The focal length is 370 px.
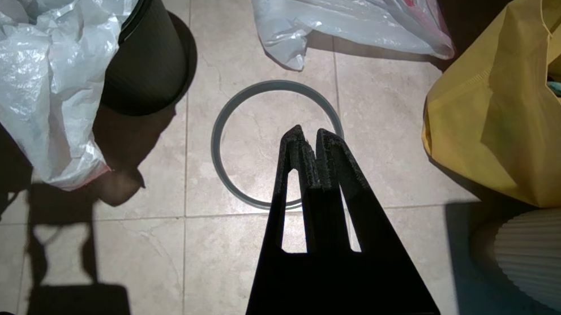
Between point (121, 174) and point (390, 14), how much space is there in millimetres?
594

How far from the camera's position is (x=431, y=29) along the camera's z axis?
632 mm

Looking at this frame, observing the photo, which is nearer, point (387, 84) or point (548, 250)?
point (548, 250)

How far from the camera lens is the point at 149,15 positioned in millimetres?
506

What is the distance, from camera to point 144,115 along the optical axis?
719 millimetres

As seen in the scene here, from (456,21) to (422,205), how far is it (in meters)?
0.383

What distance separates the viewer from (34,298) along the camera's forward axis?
653mm

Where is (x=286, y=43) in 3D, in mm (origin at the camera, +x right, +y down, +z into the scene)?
(12, -214, 680)

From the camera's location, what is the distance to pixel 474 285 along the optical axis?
61.4 cm

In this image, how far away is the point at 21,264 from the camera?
668mm

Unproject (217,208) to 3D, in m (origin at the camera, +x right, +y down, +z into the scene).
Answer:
(-0.116, 0.095, 0.670)

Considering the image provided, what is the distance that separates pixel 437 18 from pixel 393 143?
0.245 metres

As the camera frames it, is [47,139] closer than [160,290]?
Yes

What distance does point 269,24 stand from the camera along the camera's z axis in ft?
2.235

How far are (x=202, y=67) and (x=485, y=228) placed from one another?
1.983ft

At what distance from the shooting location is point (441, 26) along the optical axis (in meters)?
0.649

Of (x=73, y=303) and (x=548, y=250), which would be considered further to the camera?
(x=73, y=303)

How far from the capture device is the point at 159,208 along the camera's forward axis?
67.7cm

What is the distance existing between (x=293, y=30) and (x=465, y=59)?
302mm

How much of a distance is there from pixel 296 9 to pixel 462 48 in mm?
337

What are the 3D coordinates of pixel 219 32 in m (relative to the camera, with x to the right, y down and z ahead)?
(-0.124, -0.257, 0.743)
